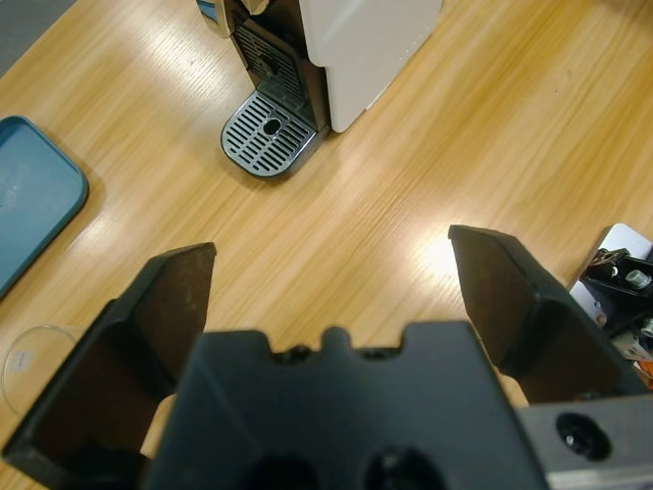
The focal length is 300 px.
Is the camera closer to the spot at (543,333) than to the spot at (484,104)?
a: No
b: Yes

b

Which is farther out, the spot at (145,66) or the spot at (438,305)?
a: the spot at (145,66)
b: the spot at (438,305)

a

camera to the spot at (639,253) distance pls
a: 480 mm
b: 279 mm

b

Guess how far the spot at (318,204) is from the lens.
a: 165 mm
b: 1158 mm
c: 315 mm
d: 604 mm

c

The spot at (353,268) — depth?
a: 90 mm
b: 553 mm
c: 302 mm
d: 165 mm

c

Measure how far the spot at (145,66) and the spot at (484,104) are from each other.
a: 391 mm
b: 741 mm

a

